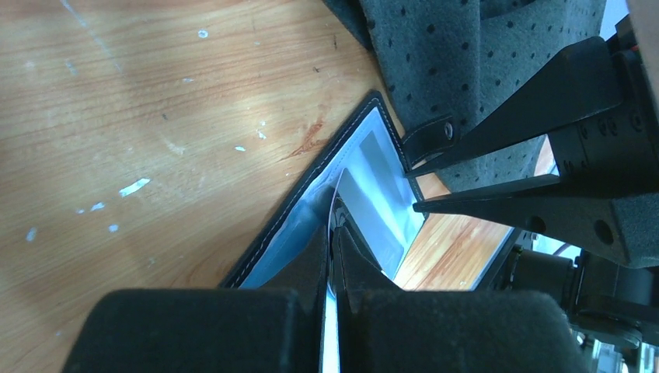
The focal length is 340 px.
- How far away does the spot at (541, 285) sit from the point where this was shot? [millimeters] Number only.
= 360
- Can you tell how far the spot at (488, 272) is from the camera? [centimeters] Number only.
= 36.5
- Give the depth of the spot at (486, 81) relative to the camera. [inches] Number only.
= 9.2
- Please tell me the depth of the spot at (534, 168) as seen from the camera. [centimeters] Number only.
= 38.5
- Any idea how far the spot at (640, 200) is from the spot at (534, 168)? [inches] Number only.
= 12.9
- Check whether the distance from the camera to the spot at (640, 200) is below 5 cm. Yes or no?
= no
